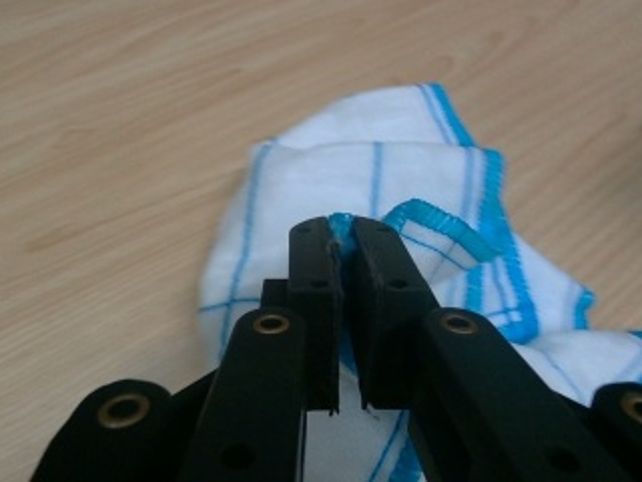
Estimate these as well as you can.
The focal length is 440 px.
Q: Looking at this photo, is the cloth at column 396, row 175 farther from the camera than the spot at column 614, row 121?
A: No.
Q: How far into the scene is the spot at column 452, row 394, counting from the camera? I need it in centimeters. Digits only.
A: 6.2
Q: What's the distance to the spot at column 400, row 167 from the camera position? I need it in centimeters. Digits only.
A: 18.9
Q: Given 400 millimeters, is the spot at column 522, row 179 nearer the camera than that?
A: Yes.
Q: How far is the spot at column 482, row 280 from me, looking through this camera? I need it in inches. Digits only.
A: 6.8
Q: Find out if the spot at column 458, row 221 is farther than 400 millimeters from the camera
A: No.
